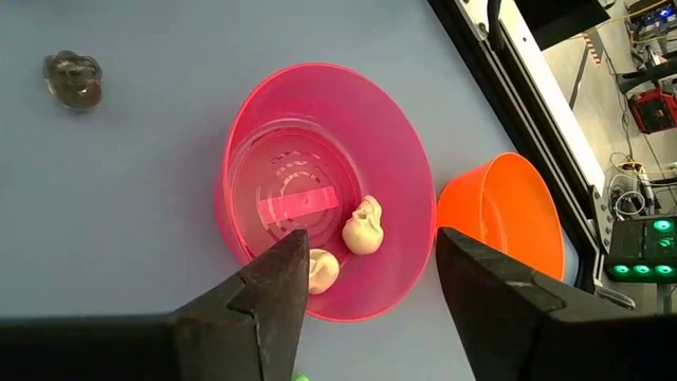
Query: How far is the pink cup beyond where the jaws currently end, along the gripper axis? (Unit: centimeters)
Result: 10.7 cm.
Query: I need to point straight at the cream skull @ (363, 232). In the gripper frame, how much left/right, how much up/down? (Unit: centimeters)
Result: 0.4 cm to the right and 3.4 cm down.
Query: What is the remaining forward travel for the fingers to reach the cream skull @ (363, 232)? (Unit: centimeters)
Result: 7.5 cm.
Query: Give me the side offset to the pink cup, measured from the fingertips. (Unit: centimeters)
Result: 1.7 cm to the left.
